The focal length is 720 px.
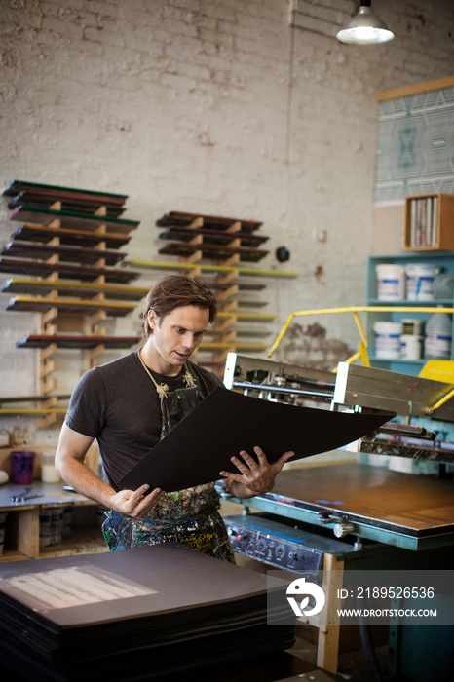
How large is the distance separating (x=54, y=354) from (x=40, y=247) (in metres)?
0.63

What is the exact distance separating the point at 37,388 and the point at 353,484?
1.94 m

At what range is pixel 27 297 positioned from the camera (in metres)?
3.75

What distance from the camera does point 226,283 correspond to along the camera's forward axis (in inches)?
182

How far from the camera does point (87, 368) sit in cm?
411

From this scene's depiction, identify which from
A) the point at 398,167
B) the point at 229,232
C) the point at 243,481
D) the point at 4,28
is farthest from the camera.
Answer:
the point at 398,167

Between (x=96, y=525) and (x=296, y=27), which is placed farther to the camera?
(x=296, y=27)

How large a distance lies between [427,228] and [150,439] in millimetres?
3473

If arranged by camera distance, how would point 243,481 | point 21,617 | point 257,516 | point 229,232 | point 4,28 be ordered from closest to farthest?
point 21,617 → point 243,481 → point 257,516 → point 4,28 → point 229,232

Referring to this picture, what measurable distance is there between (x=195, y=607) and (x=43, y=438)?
3054 mm

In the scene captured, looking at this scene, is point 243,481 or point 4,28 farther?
point 4,28

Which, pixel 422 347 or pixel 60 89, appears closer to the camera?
pixel 60 89

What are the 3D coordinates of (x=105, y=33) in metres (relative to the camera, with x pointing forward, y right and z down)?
(4.15, -0.70, -1.76)

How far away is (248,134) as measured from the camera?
4801 millimetres

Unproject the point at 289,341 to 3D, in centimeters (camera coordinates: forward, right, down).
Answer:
(506, 44, 0)

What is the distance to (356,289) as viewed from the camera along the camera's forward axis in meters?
5.48

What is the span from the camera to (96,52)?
412 cm

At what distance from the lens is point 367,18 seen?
3656 mm

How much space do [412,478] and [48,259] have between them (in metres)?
2.21

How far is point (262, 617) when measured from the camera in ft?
3.85

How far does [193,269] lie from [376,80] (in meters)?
2.27

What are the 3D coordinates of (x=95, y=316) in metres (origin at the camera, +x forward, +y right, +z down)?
(4.06, -0.74, -0.14)

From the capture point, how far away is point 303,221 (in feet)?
16.8
